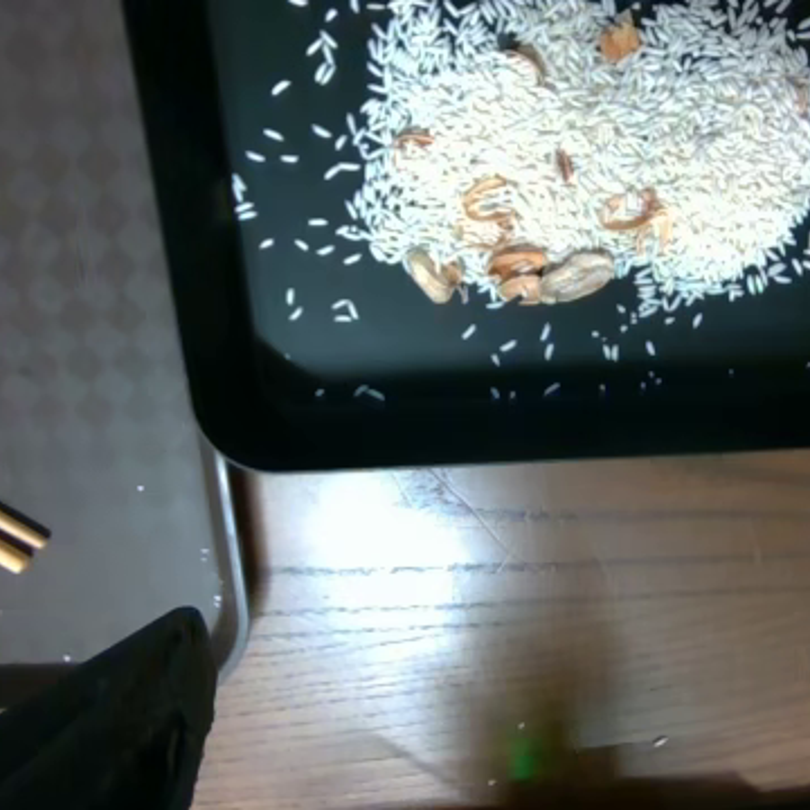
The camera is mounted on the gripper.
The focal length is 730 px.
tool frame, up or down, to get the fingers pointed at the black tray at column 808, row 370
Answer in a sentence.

Shift down.

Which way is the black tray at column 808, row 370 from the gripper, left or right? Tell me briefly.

Confirmed: right.

